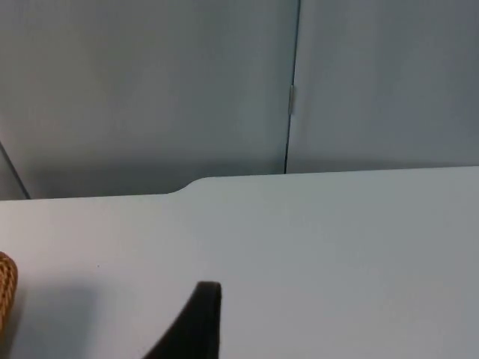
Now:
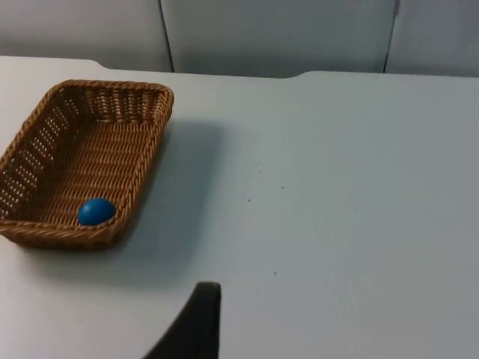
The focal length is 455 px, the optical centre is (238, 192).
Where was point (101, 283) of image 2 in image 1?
out of view
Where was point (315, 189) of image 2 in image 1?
out of view
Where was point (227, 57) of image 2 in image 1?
[91, 166]
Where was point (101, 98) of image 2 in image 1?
out of view
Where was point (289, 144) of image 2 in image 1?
hidden
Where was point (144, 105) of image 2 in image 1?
out of view
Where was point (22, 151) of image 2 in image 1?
out of view
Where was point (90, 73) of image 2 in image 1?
out of view
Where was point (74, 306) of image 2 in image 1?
out of view
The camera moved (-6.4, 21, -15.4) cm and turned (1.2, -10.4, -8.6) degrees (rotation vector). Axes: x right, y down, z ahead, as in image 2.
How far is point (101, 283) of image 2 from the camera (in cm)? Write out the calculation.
In image 1: out of view, so can't triangulate
Depth by eye ≈ 51.8 cm
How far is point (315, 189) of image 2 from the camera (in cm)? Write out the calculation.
In image 1: out of view, so can't triangulate
Depth by eye ≈ 60.7 cm
